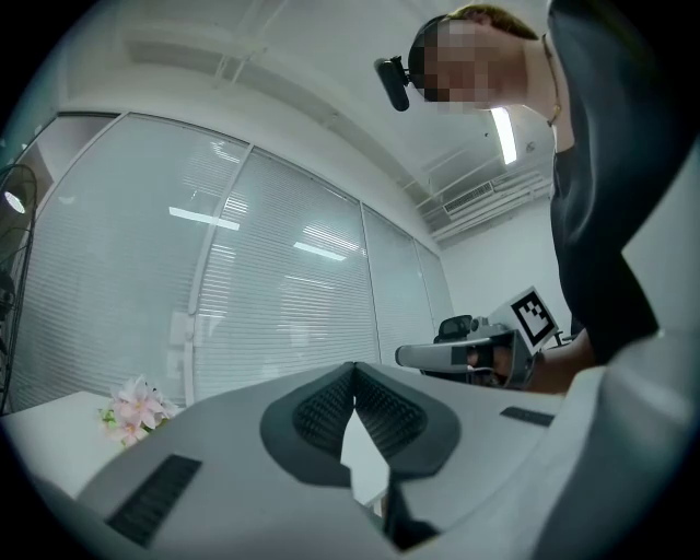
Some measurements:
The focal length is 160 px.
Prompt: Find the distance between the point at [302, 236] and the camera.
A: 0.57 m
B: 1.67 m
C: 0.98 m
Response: C

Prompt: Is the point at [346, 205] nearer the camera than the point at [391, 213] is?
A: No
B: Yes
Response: B

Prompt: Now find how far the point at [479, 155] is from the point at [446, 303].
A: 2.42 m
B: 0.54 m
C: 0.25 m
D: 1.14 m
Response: A

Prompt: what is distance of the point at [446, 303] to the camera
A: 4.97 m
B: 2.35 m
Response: B

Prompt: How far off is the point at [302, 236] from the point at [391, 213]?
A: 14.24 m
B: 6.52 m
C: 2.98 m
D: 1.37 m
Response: D

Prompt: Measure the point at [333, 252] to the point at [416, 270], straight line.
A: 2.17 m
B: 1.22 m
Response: B

